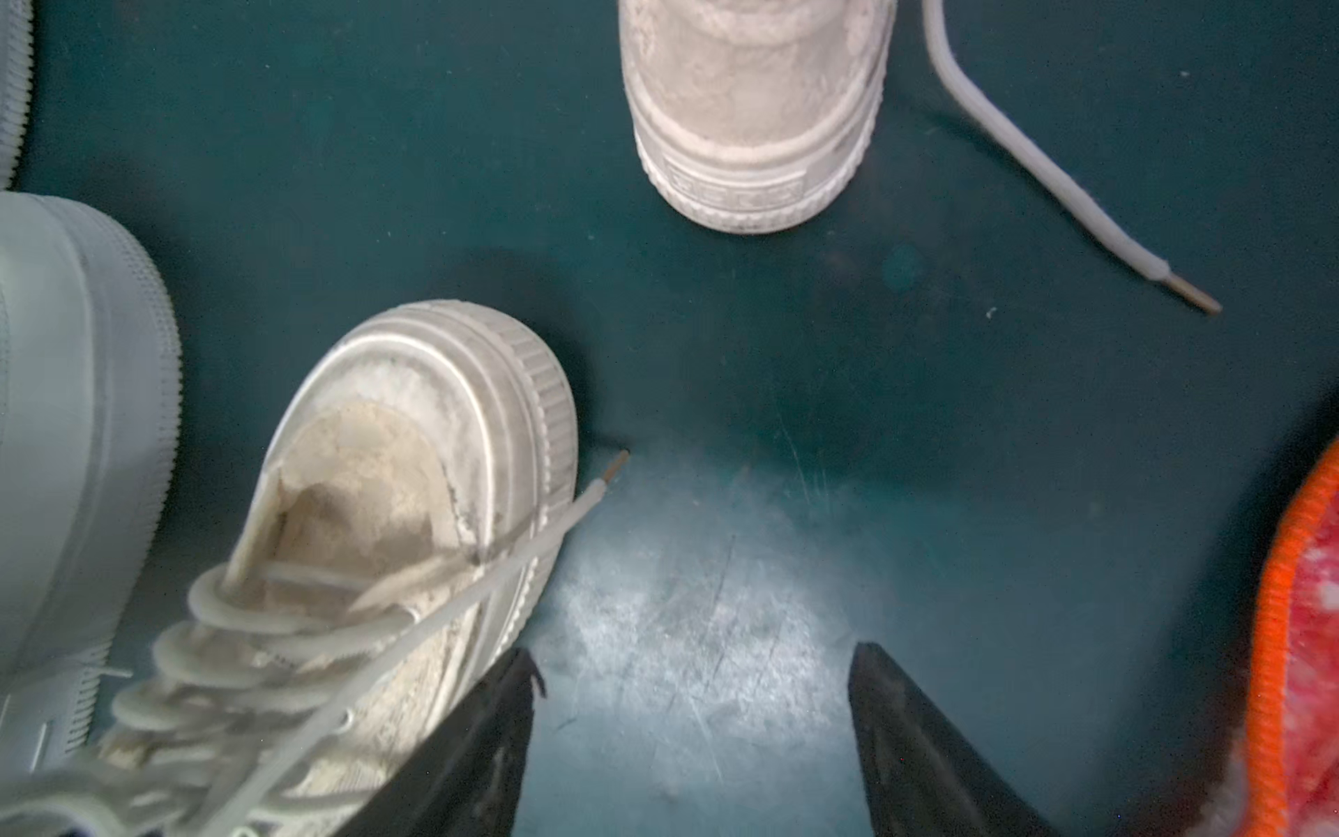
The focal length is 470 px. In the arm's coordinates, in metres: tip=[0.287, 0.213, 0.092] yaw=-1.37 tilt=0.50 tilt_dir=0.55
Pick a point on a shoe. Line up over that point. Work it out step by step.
Shoe: pixel (750, 79)
Where the gripper would land: (713, 560)
Gap right in the image ≈ 0.014 m
Gap up in the image ≈ 0.123 m
Image right, in the arm's axes = (cos(yaw), sin(yaw)) = (cos(-1.37), sin(-1.37)) = (0.199, -0.980)
Image up, in the arm's axes = (-sin(yaw), cos(yaw)) = (0.980, 0.199)
Move = gap right * image right + gap up * image up = 0.014 * (0.199, -0.980) + 0.123 * (0.980, 0.199) = (0.123, 0.011) m
Target = tip + move = (0.287, 0.213) + (0.123, 0.011) = (0.410, 0.224) m
Distance to move = sqrt(0.123^2 + 0.011^2) = 0.123 m
Lined up to begin with (within 0.02 m)? 0.123 >= 0.02, so no
